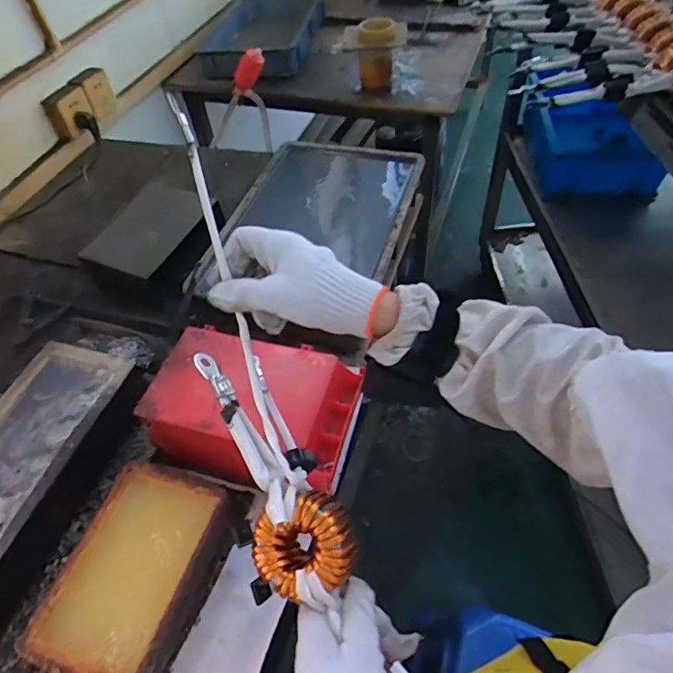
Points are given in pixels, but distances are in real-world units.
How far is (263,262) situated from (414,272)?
1.188 m

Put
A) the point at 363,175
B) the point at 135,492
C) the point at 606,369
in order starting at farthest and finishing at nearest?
the point at 363,175, the point at 135,492, the point at 606,369

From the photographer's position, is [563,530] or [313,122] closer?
[563,530]

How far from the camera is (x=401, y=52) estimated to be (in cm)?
149.3

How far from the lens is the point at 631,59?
0.820 meters

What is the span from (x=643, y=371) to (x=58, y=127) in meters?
1.255

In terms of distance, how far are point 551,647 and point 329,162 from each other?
2.805ft

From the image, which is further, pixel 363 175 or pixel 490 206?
pixel 490 206

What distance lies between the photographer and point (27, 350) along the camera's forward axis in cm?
76.7

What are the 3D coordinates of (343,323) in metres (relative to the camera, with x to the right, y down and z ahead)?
(0.005, -0.010, 0.374)

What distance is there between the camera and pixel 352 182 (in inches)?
39.66

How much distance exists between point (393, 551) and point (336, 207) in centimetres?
102.4

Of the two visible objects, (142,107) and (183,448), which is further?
(142,107)

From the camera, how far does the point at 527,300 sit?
5.466 feet

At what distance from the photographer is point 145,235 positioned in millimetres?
837

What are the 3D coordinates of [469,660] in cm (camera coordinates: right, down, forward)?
(16.7, 40.8, 61.6)

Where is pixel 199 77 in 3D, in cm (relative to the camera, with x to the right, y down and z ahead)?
(-38.5, -72.9, 137.7)

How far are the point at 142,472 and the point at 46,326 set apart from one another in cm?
36.5

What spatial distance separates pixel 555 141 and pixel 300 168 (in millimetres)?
683

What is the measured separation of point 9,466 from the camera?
562 mm

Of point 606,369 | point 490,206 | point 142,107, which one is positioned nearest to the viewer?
point 606,369

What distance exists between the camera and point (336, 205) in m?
1.046

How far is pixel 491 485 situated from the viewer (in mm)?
1403
